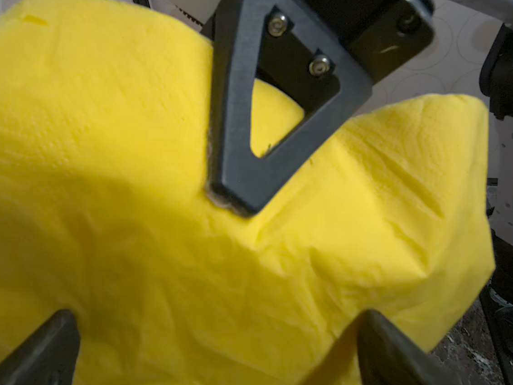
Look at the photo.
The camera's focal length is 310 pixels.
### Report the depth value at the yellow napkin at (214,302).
About 9 centimetres

